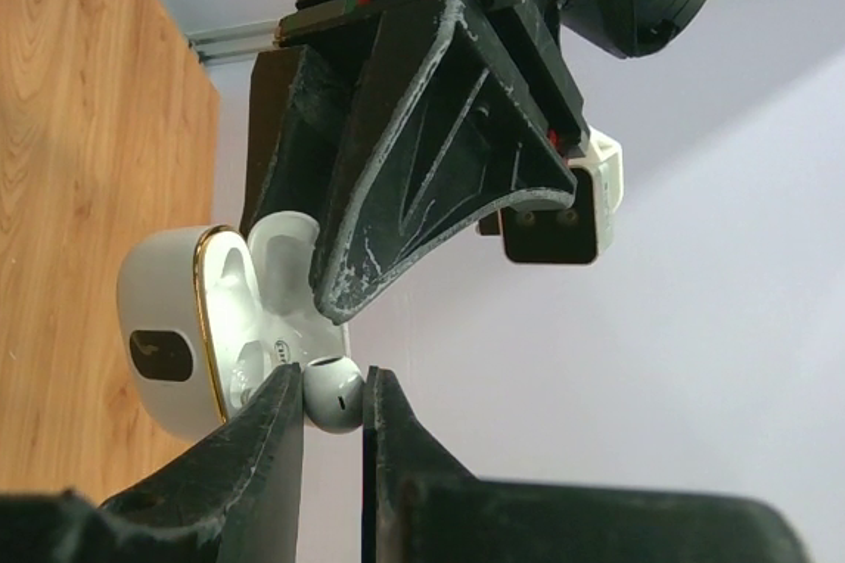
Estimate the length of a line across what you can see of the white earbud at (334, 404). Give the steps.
Actual span ≈ 1.6 cm
Edge pixels: (334, 358), (334, 432)
Span in pixels = 432 − 358 = 74 px
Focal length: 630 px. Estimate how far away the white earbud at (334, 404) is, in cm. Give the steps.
Distance = focal length × actual span ÷ span in pixels = 630 × 1.6 ÷ 74 = 13.6 cm
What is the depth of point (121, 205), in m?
0.57
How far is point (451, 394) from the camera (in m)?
0.65
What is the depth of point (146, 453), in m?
0.58
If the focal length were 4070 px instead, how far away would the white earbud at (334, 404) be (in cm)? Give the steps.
Distance = focal length × actual span ÷ span in pixels = 4070 × 1.6 ÷ 74 = 88.0 cm
